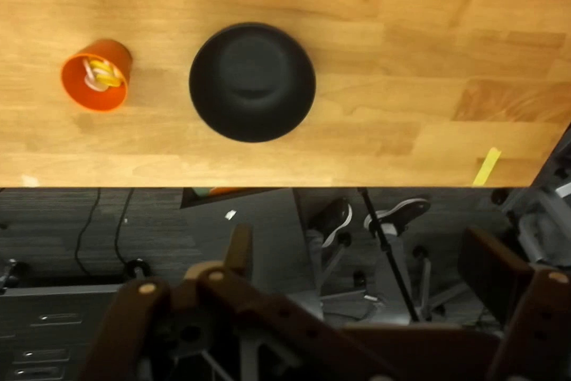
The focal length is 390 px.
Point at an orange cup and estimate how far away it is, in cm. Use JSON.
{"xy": [123, 58], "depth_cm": 50.7}
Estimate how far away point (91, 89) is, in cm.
51.9
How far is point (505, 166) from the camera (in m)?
0.740
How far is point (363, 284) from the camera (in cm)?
214.1
